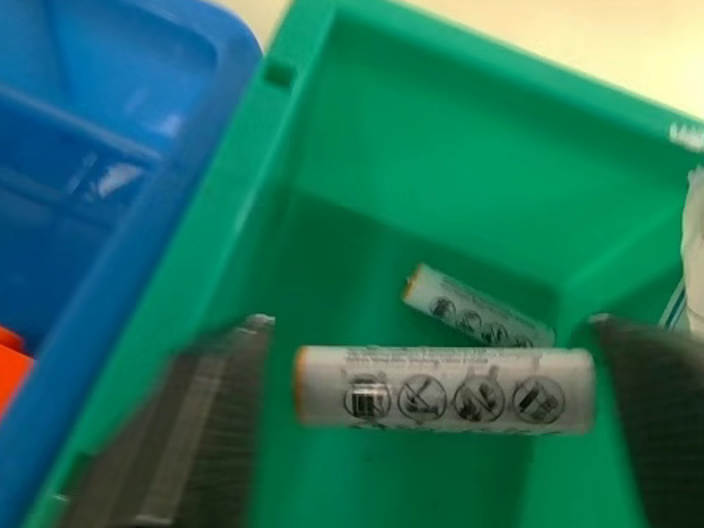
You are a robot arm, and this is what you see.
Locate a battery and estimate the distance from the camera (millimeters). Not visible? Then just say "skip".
x=445, y=389, 108 millimetres
